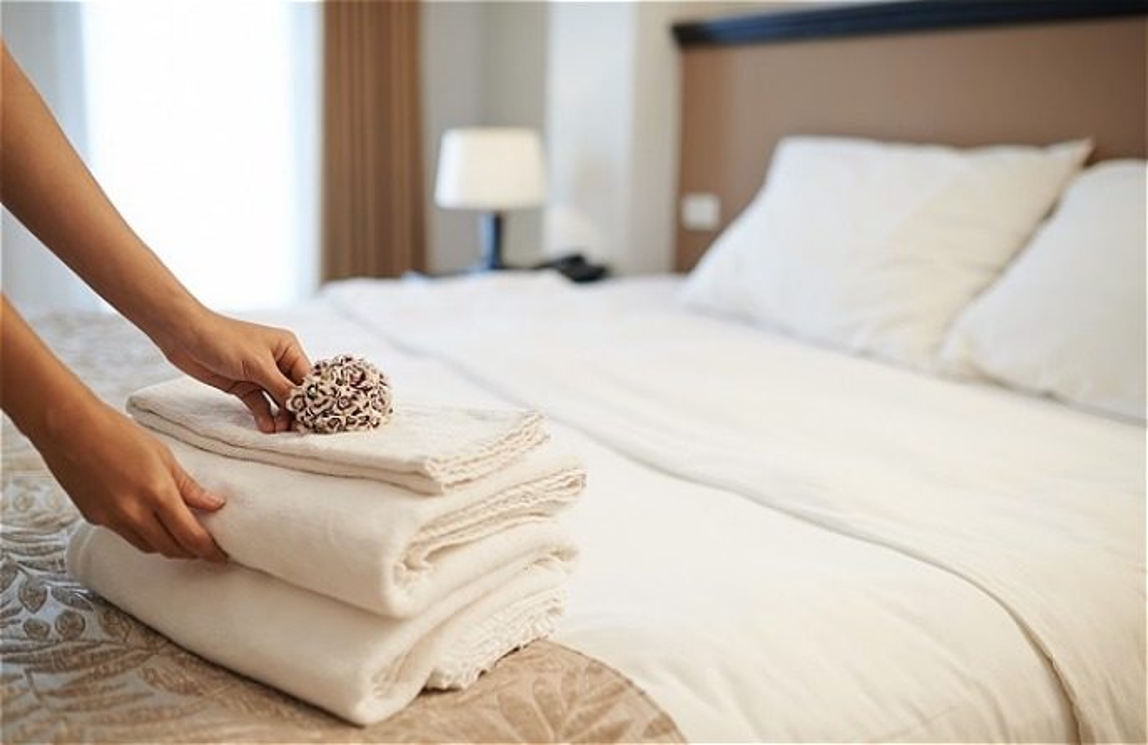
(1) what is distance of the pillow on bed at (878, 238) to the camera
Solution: 119.6 in.
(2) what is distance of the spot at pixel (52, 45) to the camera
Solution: 148.8 in.
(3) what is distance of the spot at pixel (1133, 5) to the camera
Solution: 115.7 in.
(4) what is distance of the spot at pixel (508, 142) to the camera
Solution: 164.2 in.
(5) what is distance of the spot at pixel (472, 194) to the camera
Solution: 163.8 in.
